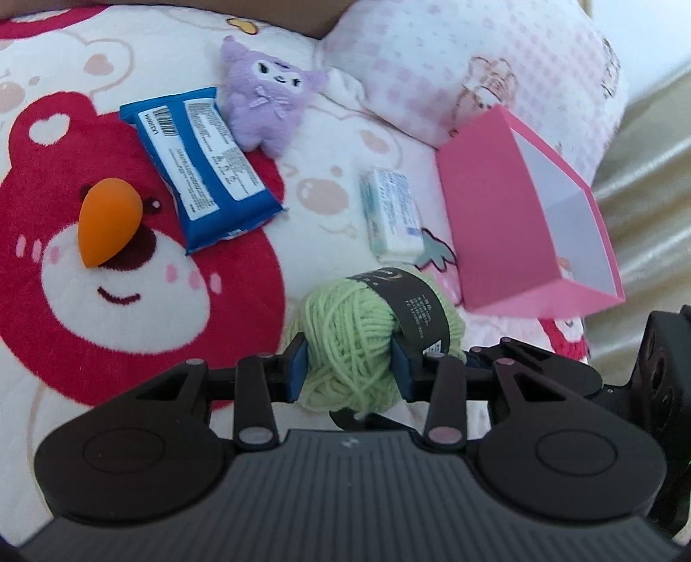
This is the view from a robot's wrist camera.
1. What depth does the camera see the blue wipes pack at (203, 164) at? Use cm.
It's about 19.5 centimetres away.
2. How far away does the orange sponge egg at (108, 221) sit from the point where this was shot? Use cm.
About 14.1 centimetres from the camera.
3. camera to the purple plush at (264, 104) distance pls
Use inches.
Approximately 8.7 inches.
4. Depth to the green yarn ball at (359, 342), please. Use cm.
Estimated at 14.3 centimetres.
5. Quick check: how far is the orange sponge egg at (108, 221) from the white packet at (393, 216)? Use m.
Around 0.217 metres, point to point.
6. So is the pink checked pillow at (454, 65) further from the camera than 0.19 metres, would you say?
yes
